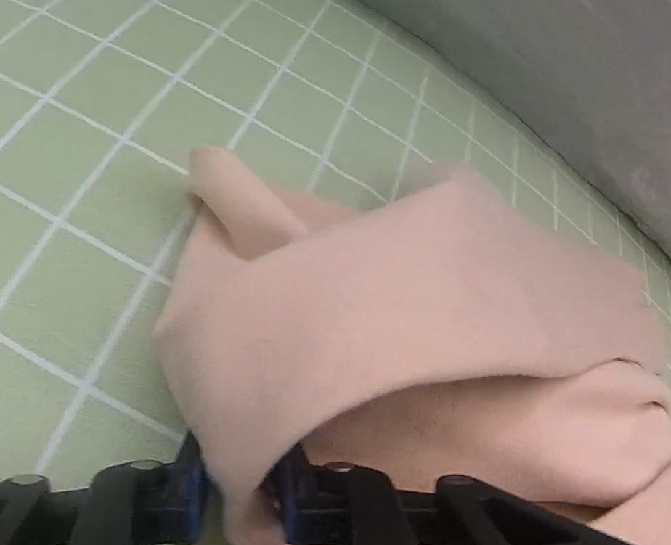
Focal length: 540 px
Q: Find the difference in distance from the camera, point column 655, row 188 versus point column 127, row 347.
A: 46 millimetres B: 187 millimetres C: 93 millimetres
A: B: 187 millimetres
Q: Point column 457, row 414 — depth?
A: 166 millimetres B: 268 millimetres
A: A: 166 millimetres
Q: What's the depth to point column 356, row 453?
A: 158 millimetres B: 73 millimetres
A: A: 158 millimetres
Q: Which is nearest the camera out of point column 215, row 138 and point column 78, row 132?
A: point column 78, row 132 B: point column 215, row 138
A: A: point column 78, row 132
Q: What depth does the camera see point column 426, row 116 at?
A: 1137 millimetres B: 594 millimetres C: 2177 millimetres D: 310 millimetres
A: D: 310 millimetres
